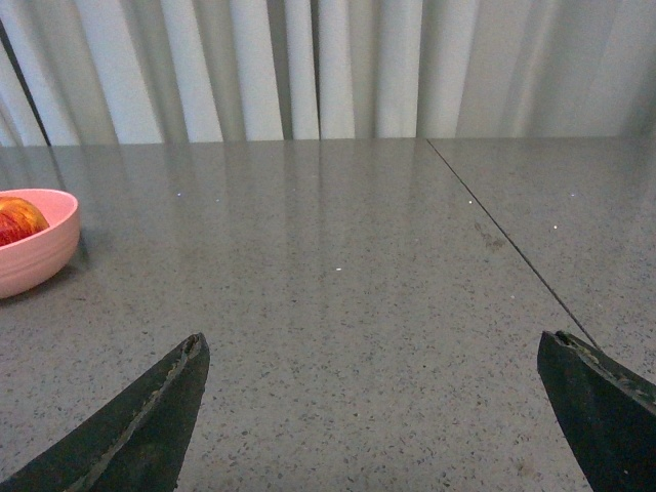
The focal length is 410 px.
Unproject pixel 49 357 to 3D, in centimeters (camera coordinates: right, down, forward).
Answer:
(-18.5, 7.0, 26.8)

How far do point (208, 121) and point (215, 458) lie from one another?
24.46 inches

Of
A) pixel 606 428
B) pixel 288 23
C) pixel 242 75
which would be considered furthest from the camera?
pixel 242 75

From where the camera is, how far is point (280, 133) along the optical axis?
72.5 centimetres

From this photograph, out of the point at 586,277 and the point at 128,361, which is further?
the point at 586,277

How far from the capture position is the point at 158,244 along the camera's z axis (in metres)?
0.399

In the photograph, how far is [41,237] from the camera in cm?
29.7

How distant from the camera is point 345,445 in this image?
21.1 cm

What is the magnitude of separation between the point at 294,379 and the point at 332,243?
17.2cm

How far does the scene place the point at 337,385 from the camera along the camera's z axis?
245 mm

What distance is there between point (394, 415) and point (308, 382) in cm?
5.4

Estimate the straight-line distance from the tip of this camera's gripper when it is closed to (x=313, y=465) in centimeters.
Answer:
13.3

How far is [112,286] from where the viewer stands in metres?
0.336

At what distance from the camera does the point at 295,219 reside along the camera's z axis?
443mm

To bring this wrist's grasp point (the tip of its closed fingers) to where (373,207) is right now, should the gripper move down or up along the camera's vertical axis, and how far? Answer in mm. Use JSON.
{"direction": "up", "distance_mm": 72}

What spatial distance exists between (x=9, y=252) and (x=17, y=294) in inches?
2.45

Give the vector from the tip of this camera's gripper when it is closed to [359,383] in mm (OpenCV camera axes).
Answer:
(10, 58, 146)

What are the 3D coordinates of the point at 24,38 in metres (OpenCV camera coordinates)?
(-0.475, -0.331, 0.631)

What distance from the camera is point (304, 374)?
253mm

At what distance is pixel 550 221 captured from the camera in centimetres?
43.0

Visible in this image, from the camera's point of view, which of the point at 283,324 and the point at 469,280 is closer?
the point at 283,324

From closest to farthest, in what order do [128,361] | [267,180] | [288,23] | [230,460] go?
[230,460] < [128,361] < [267,180] < [288,23]

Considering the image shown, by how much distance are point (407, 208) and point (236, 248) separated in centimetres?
19.7

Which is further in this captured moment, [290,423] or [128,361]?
[128,361]

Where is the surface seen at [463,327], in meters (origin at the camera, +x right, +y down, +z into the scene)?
(0.096, 0.054, 0.289)

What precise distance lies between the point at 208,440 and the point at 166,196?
1.201ft

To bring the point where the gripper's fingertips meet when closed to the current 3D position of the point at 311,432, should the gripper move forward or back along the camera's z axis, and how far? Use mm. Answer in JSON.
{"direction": "forward", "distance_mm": 118}
